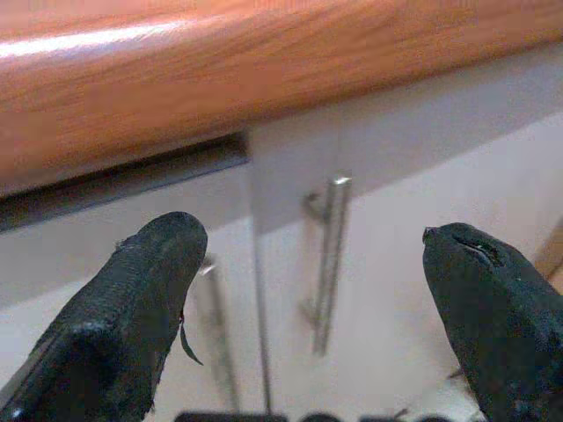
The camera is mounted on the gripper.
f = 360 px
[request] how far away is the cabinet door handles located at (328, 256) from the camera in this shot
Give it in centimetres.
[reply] Approx. 18.9 centimetres
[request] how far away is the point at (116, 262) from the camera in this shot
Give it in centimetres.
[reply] Approx. 7.1 centimetres
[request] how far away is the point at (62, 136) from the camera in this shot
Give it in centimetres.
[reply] Approx. 9.5 centimetres
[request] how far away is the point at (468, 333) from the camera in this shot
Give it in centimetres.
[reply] Approx. 8.0 centimetres
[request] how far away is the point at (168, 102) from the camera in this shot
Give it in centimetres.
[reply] Approx. 10.2 centimetres
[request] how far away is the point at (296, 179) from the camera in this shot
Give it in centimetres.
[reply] Approx. 17.0 centimetres
